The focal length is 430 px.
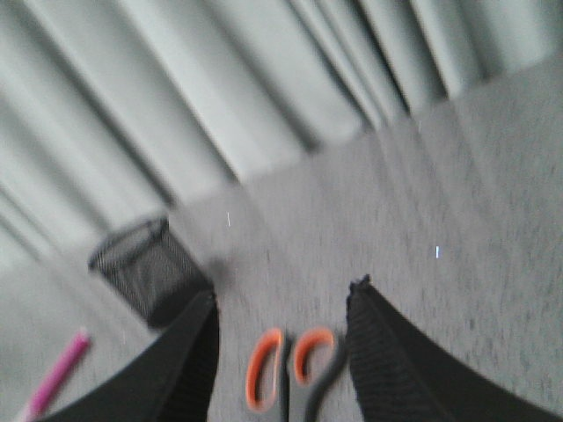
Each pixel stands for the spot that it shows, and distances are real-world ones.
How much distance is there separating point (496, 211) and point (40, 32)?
69.5 cm

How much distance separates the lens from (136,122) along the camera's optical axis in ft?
2.305

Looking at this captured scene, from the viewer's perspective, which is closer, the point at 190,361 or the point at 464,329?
the point at 190,361

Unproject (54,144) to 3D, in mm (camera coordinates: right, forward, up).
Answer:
(-409, 773, 102)

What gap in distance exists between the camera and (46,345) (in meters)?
0.556

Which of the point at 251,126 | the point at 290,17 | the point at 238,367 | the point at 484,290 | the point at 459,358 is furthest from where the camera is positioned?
the point at 251,126

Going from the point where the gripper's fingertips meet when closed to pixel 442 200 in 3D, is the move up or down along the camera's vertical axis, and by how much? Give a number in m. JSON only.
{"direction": "up", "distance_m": 0.034}

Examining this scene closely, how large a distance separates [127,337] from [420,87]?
514 millimetres

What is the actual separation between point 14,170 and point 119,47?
0.317 metres

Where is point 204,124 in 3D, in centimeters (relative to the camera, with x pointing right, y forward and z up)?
(-13.2, 70.9, 12.8)

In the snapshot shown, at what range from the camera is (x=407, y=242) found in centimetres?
37.3

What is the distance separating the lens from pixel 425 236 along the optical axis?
368 millimetres

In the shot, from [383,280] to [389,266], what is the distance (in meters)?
0.016

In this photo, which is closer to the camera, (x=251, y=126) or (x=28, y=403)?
(x=28, y=403)

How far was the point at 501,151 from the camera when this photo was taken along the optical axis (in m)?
0.419

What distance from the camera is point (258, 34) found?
2.128 feet

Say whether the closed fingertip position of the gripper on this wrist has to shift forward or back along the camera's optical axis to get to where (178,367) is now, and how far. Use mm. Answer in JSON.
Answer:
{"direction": "back", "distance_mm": 41}

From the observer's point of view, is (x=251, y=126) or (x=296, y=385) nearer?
(x=296, y=385)

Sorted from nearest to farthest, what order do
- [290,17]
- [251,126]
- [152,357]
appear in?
[152,357] < [290,17] < [251,126]

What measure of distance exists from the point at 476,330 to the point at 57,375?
0.411 metres

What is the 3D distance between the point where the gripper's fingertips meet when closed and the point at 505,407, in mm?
64

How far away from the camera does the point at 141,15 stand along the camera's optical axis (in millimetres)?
624

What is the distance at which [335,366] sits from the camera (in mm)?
292

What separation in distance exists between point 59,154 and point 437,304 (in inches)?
28.55

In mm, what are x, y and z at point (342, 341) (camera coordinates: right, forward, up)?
(41, 307, -99)

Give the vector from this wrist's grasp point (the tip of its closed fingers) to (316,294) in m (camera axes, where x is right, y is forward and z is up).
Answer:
(0.027, 0.258, -0.048)

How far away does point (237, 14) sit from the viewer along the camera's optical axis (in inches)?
25.18
